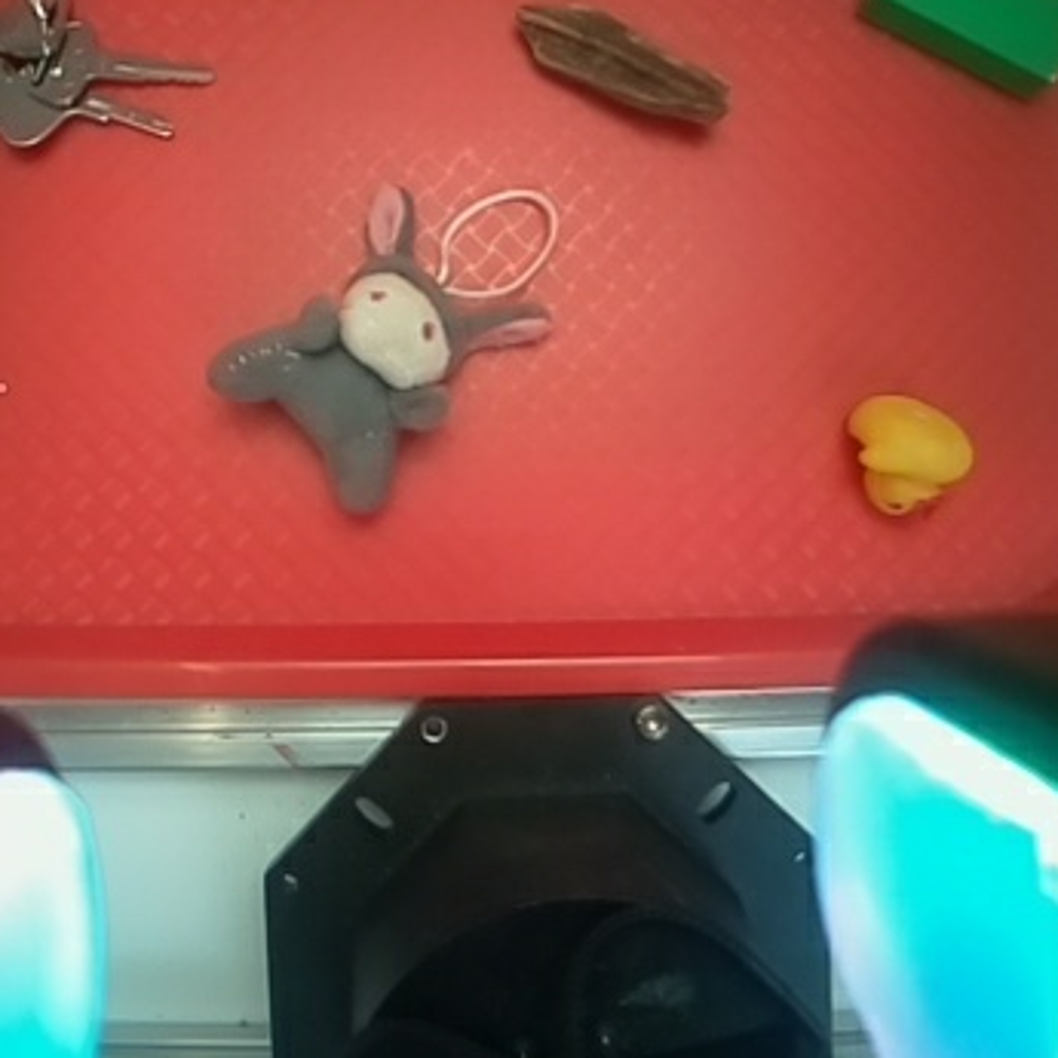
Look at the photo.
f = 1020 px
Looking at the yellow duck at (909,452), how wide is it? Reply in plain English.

The physical width of the yellow duck at (909,452) comes out to 2.5 centimetres.

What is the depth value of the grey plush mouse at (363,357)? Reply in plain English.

The grey plush mouse at (363,357) lies at roughly 21.2 centimetres from the camera.

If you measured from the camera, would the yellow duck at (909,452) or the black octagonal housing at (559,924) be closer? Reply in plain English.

The nearer to the camera, of the yellow duck at (909,452) and the black octagonal housing at (559,924), is the black octagonal housing.

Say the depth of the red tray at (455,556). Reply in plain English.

The camera sees the red tray at (455,556) at a depth of 22.9 centimetres.

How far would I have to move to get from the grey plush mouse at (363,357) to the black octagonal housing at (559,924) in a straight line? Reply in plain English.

Between the grey plush mouse at (363,357) and the black octagonal housing at (559,924), the distance is 11.3 centimetres.

